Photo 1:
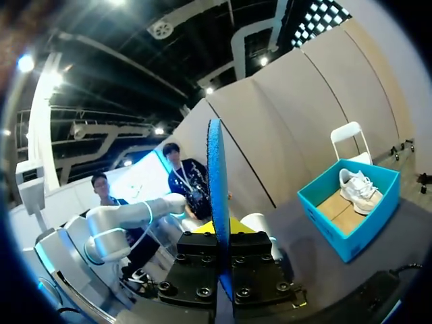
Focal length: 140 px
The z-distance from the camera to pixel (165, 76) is 3.2 meters.
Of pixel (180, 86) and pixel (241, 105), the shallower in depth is pixel (241, 105).
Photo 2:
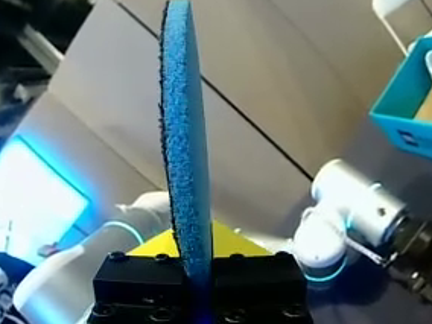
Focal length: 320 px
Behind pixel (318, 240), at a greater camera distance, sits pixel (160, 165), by 1.5 meters.
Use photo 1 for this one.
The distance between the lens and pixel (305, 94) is 1.4 meters.
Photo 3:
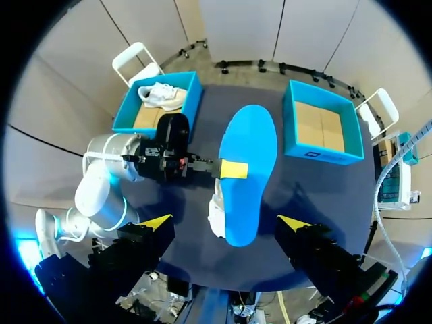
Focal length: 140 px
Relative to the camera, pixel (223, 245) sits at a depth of 0.5 meters.
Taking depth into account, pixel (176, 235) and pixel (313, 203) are 0.6 meters apart.
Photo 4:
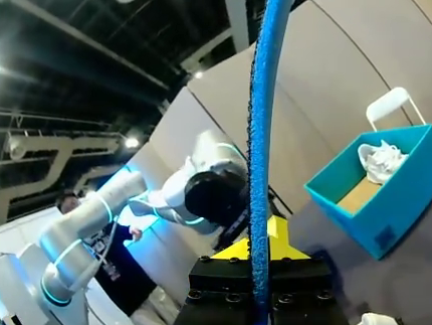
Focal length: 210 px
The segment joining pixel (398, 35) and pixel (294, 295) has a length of 2.1 meters.
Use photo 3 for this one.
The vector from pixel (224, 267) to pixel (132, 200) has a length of 0.5 meters.
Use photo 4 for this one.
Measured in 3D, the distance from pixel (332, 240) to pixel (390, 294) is 0.3 meters.
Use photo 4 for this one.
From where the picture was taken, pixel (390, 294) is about 0.2 meters away.
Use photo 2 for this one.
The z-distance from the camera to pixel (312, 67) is 1.9 meters.
